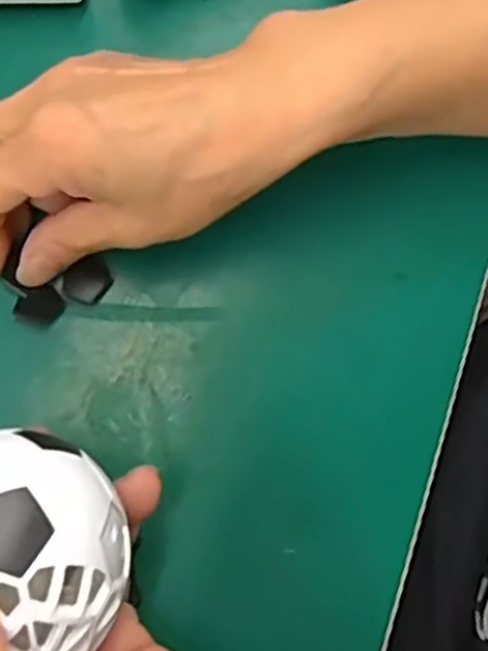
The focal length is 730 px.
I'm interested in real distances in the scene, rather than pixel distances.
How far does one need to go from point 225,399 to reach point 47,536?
11.9 cm

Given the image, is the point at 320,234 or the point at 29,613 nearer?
the point at 29,613

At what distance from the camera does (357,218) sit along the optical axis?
29.3 centimetres

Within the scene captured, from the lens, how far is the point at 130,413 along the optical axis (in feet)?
0.926

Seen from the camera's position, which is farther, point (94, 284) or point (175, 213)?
point (94, 284)

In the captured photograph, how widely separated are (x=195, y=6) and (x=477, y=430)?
22.4cm

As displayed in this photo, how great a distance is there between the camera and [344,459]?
29.1 cm

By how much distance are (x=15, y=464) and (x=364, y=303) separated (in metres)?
0.159

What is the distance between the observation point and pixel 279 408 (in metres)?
0.292

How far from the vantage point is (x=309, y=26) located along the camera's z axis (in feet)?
0.811

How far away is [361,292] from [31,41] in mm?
179

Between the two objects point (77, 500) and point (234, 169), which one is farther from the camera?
point (234, 169)

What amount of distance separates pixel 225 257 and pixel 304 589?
0.122 m

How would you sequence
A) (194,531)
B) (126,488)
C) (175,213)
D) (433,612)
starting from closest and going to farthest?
(126,488)
(175,213)
(194,531)
(433,612)

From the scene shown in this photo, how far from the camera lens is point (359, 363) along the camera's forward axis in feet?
0.974

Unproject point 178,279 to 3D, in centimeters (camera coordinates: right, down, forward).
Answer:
(-2.6, -1.9, 29.2)

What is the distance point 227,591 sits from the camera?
0.272 meters

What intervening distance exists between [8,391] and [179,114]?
0.127m

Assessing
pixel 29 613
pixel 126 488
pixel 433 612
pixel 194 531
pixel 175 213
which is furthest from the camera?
pixel 433 612

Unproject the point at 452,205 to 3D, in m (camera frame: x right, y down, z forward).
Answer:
(0.080, -0.047, 0.292)

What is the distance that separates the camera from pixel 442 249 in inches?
11.57

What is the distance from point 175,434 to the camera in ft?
0.929

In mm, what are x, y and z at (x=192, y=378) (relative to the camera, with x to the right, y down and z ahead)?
(-20, 20, 287)
